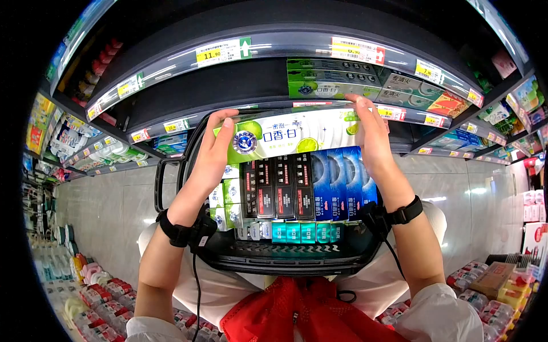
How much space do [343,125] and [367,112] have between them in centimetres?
3.9

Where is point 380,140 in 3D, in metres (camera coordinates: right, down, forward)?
(0.116, -0.055, 0.201)

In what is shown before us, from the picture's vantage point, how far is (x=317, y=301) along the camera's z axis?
0.979 ft

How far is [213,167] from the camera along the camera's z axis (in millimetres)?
206

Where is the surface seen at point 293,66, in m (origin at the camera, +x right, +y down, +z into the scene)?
(0.007, -0.271, 0.343)

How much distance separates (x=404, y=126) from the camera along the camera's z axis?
662mm

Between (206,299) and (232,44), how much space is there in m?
0.47

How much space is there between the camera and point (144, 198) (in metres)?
0.78

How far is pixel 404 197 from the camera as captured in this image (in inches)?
8.31

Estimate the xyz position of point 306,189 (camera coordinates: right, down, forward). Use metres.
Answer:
(0.034, 0.013, 0.363)

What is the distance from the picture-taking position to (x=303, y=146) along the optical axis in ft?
0.77

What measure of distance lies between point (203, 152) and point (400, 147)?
0.83 metres

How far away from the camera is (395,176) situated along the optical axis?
20.9 cm

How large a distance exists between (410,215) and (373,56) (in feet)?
0.86

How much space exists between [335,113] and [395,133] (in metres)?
0.70

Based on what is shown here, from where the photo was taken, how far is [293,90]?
14.46 inches

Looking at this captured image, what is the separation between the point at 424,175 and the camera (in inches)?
30.80

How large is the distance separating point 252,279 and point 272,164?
0.60 meters
